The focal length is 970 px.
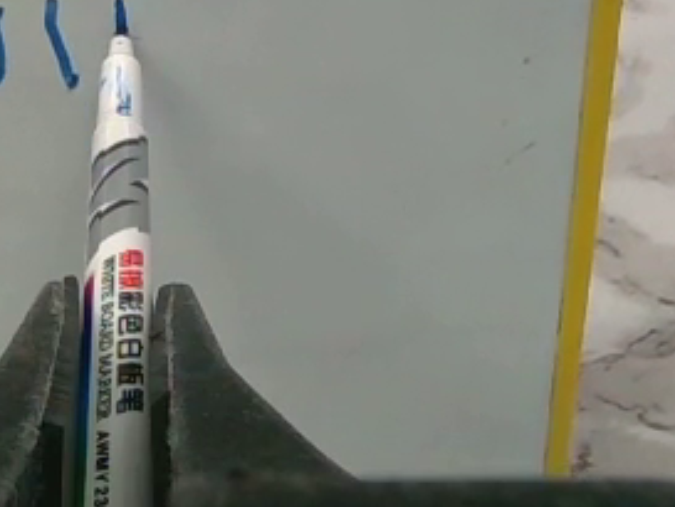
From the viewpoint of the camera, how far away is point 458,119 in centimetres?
20.8

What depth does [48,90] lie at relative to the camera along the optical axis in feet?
0.629

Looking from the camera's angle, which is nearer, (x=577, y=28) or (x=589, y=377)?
(x=577, y=28)

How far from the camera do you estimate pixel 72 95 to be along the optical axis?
0.634 feet

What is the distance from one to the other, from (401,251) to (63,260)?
7.7 cm

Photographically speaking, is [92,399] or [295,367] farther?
[295,367]

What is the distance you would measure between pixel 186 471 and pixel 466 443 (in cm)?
18.7

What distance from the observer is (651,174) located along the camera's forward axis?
420 mm

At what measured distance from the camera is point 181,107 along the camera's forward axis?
19.8 cm

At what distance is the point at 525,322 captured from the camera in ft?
0.784

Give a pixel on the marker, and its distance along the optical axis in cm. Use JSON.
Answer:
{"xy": [117, 176], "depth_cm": 15.1}

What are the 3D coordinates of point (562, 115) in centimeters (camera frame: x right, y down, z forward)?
(4.6, -2.9, 21.0)

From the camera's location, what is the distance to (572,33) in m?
0.200

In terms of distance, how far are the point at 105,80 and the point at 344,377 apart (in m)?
0.104

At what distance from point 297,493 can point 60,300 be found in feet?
0.347

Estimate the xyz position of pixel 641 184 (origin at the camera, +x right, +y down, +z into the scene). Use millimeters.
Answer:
(121, -29, 417)

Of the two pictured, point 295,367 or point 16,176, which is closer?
point 16,176

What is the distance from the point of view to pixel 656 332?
1.244 ft
